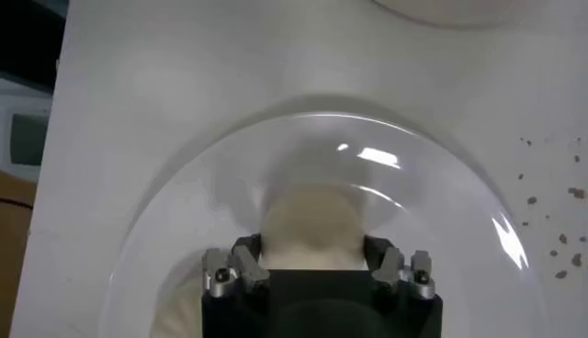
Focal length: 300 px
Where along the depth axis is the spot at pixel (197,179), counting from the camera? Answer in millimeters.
221 millimeters
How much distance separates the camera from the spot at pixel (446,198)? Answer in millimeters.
239 millimeters
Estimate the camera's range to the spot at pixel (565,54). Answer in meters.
0.272 meters
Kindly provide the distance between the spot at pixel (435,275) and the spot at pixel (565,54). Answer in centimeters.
23.3 centimeters
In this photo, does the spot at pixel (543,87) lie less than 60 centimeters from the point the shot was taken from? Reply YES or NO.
YES
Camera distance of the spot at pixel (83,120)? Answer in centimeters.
24.2 centimeters
